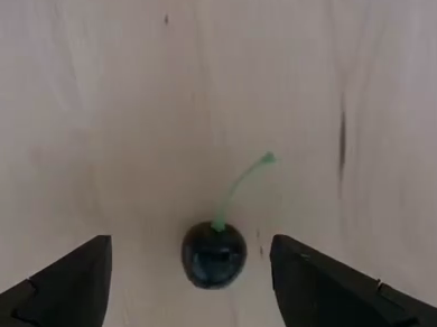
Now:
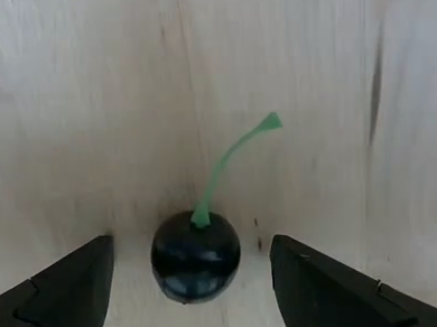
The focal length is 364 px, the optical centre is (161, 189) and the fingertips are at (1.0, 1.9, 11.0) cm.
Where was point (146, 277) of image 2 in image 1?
[176, 268]
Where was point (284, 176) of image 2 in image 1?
[278, 199]
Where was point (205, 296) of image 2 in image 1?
[220, 283]
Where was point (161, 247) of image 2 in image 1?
[189, 246]
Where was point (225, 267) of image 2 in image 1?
[236, 260]
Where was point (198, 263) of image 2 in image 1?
[217, 256]
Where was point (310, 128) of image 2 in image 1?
[297, 164]
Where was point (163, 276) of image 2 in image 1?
[189, 266]
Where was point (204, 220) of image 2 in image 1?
[221, 226]
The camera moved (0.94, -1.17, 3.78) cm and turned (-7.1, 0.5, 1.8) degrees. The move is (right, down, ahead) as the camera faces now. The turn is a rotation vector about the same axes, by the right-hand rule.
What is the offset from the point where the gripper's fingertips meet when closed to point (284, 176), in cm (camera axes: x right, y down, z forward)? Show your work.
In image 1: (278, 199)
Lens distortion: small
With the camera's turn undone = (278, 199) rotated by (7.1, -0.5, -1.8) degrees = (275, 150)
Parallax in y = 150 - 176 = -26 px
Pixels from centre = 150 - 189 = -39 px
Depth = (focal length * move down - pixels from centre * move ahead) / parallax = (364 * (-1.17) - (-39) * 3.78) / (-26) = (-425.88 - (-147.42)) / (-26) = -278.46 / (-26) = 10.7 cm
Right of the camera = (x - centre x) * depth / focal length = (284 - 161) * 10.7 / 364 = 3.6 cm
Down from the camera = (y - centre y) * depth / focal length = (176 - 189) * 10.7 / 364 = -0.4 cm
From the fingertips = (right, down, depth) - fingertips = (3.6, -0.4, 10.7) - (1.0, 1.9, 11.0) = (2.6, -2.3, -0.3) cm
Between the fingers? no
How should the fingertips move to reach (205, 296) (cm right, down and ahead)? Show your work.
In image 1: (220, 283)
Lens distortion: small
With the camera's turn undone = (220, 283) rotated by (7.1, -0.5, -1.8) degrees = (218, 234)
Parallax in y = 234 - 296 = -62 px
Pixels from centre = 234 - 189 = 45 px
Depth = (focal length * move down - pixels from centre * move ahead) / parallax = (364 * (-1.17) - 45 * 3.78) / (-62) = (-425.88 - 170.1) / (-62) = -595.98 / (-62) = 9.6 cm
Right of the camera = (x - centre x) * depth / focal length = (205 - 161) * 9.6 / 364 = 1.2 cm
Down from the camera = (y - centre y) * depth / focal length = (296 - 189) * 9.6 / 364 = 2.8 cm
From the fingertips = (right, down, depth) - fingertips = (1.2, 2.8, 9.6) - (1.0, 1.9, 11.0) = (0.2, 0.9, -1.4) cm
Between the fingers? yes
